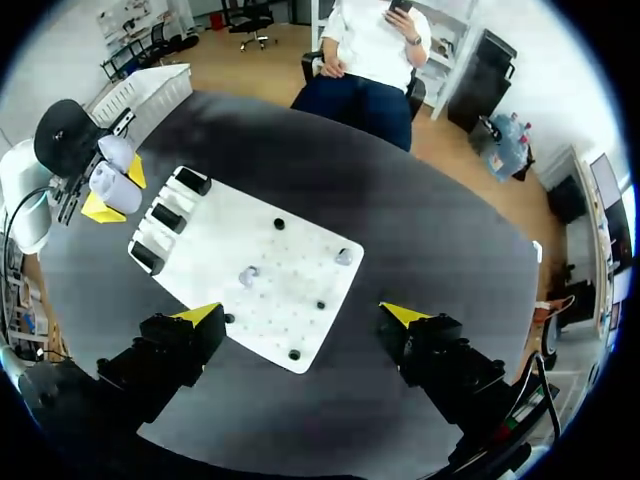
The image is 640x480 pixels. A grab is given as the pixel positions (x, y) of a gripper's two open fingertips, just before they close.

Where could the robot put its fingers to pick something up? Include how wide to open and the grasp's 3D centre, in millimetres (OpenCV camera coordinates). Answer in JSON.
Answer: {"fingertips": [[237, 273], [266, 279]], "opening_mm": 33, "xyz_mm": [-60, 46, 216]}

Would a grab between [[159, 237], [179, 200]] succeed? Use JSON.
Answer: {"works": true}

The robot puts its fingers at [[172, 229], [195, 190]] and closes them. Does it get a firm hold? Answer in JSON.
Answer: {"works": false, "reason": "blocked"}

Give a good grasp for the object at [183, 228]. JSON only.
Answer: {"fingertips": [[165, 235], [181, 208]]}

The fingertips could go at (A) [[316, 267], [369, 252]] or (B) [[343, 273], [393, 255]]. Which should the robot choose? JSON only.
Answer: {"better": "A", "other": "slips"}

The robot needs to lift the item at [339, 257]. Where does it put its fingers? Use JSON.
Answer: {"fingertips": [[329, 248], [358, 270]]}

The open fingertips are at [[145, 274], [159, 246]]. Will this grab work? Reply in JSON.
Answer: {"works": true}

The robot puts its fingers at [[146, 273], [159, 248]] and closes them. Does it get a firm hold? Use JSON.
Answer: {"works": true}

